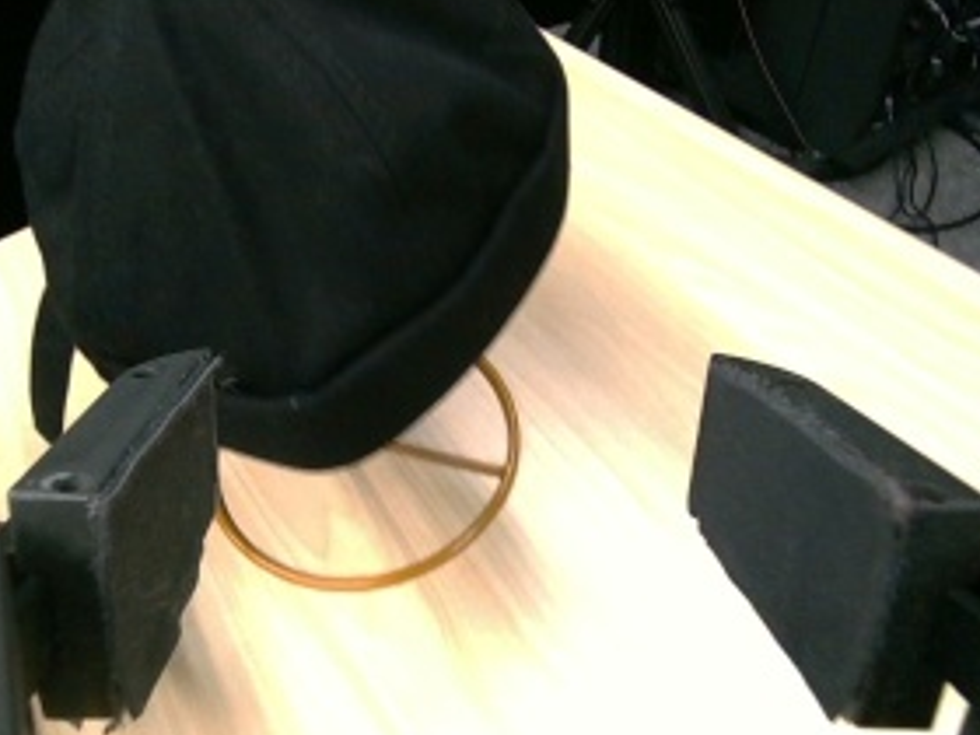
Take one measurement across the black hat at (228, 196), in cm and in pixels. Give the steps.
Actual size ≈ 16.4 cm
Edge pixels: (26, 196), (565, 196)
Size in the image = 565 - 26 = 539 px
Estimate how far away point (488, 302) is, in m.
0.205
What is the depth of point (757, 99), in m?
1.441
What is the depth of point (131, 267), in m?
0.186
